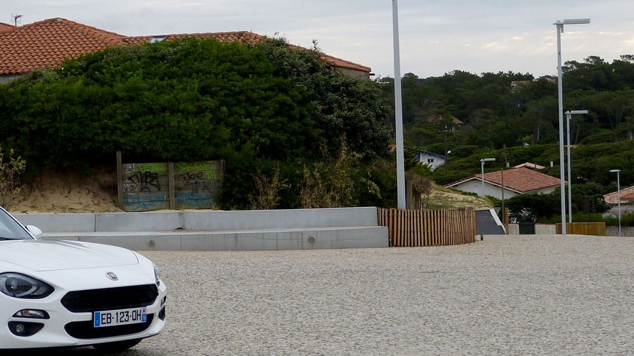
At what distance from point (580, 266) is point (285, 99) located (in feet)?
40.4

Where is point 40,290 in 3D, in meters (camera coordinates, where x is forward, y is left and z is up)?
(7.83, 2.09, -0.86)

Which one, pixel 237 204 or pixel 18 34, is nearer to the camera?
pixel 237 204

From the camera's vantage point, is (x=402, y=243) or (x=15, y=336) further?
(x=402, y=243)

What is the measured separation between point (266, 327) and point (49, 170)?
1623 centimetres

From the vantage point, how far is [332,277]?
50.3 feet

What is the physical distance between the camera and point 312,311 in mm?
11639

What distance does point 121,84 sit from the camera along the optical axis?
26460 millimetres

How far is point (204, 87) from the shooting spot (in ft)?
91.1

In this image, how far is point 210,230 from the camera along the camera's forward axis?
22275 millimetres

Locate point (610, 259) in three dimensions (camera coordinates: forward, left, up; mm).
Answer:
(19719, -5406, -1492)

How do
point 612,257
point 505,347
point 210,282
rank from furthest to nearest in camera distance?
point 612,257 → point 210,282 → point 505,347

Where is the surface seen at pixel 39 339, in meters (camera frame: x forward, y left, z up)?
(7.74, 2.07, -1.21)

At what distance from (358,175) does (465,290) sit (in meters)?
13.5

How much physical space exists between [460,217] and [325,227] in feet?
11.0

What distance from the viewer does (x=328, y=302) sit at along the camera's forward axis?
40.6 feet

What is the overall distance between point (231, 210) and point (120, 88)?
4.82 metres

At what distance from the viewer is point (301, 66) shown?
29.8m

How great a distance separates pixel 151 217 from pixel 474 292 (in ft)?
34.5

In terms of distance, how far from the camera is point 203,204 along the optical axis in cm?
2433

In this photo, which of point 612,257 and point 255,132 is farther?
point 255,132

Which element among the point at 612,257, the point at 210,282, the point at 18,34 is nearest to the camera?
the point at 210,282

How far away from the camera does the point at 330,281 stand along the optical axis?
1476cm
